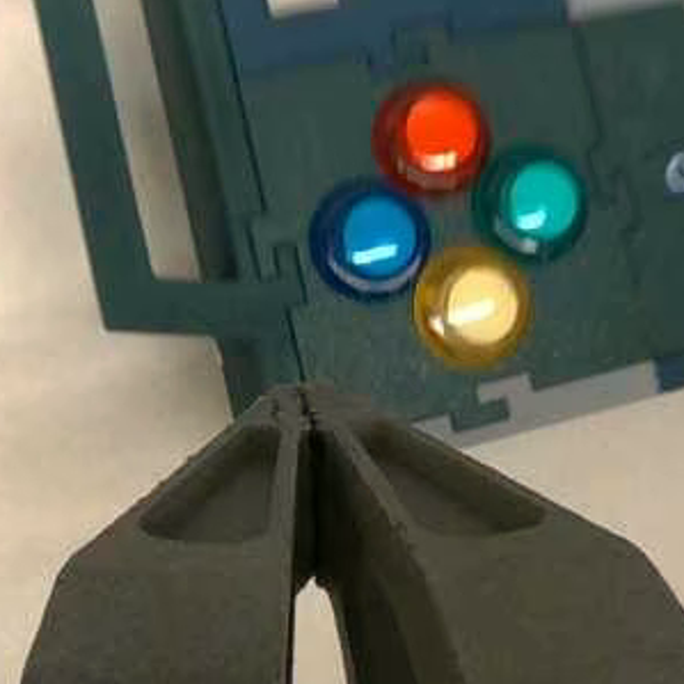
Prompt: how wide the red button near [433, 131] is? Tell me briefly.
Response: I'd put it at 3.2 cm.

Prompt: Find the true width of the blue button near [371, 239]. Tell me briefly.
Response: roughly 3.0 cm

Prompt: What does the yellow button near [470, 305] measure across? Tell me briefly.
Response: Probably around 3.2 cm.

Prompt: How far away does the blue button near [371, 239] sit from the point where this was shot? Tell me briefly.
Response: 26.1 cm.

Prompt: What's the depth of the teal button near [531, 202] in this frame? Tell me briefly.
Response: It's roughly 26.9 cm from the lens.

